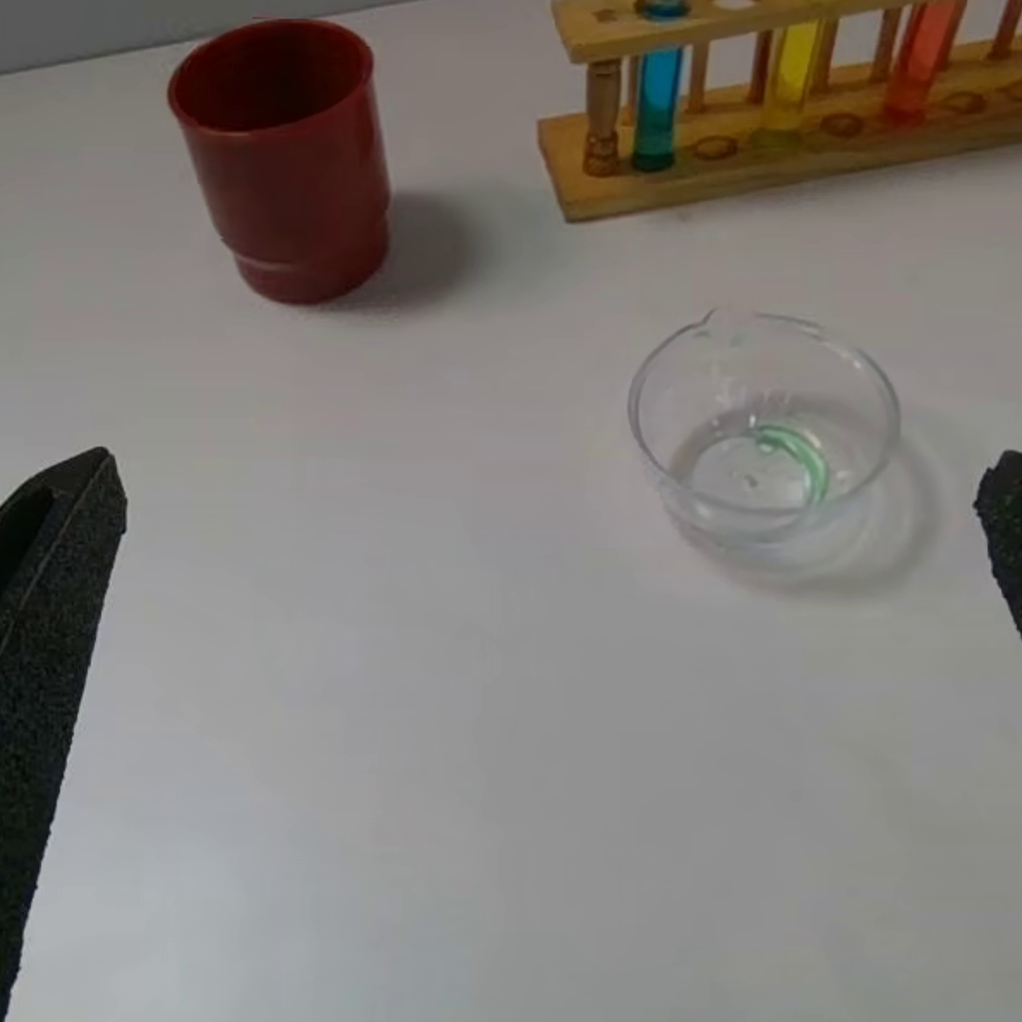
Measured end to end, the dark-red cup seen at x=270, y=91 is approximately 11.5 cm.
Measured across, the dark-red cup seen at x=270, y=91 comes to 7.3 cm.
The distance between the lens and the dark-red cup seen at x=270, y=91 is 47.3 cm.
